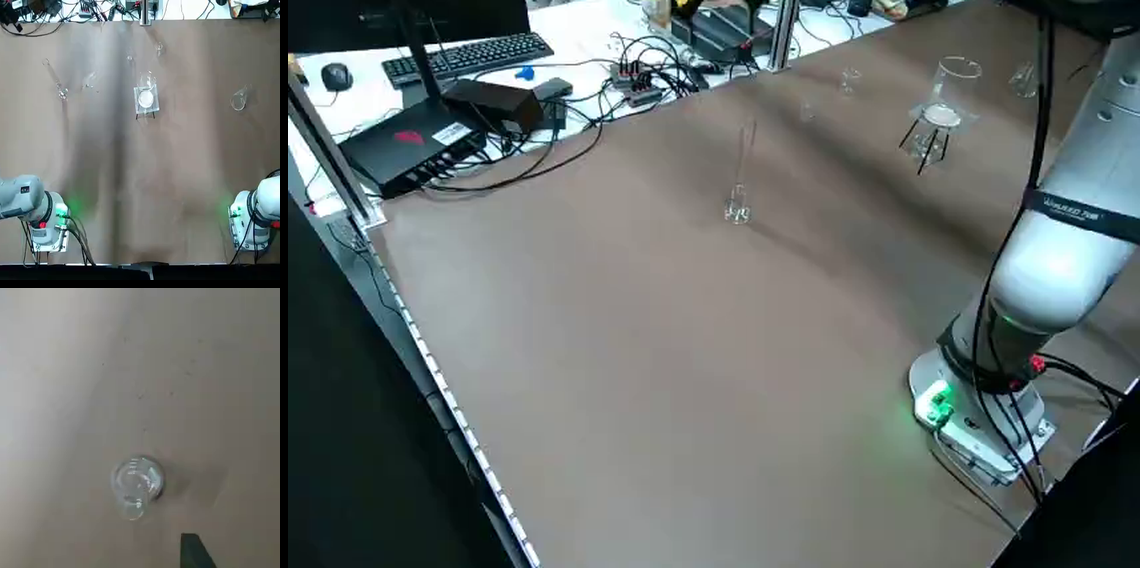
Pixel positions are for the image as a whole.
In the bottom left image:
Q1. right shift needed to reach the flask seen at (x=136, y=486)? (yes/no)
A1. Yes

Q2. how far ahead of the gripper tips is the flask seen at (x=136, y=486) along its axis
Give it in mm. Tell me briefly.
A2. 412 millimetres more.

